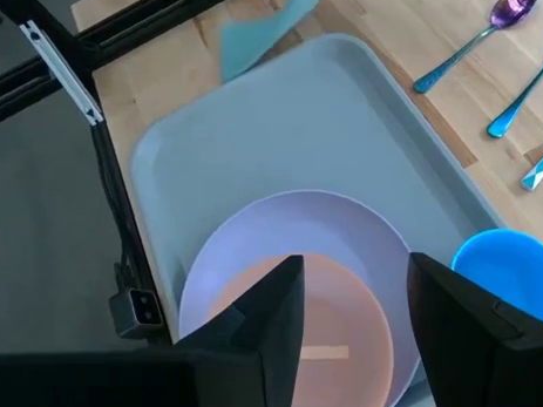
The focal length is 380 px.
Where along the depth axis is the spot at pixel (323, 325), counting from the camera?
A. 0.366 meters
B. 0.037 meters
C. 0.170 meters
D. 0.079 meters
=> A.
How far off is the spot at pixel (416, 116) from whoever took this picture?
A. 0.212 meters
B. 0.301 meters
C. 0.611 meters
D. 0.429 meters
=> D.
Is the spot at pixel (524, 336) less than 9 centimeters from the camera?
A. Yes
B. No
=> A.
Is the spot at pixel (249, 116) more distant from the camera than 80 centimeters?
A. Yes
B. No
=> B.
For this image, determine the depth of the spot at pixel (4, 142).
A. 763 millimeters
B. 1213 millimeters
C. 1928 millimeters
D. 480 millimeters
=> C.
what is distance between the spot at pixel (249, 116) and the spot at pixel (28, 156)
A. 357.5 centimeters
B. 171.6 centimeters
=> B.
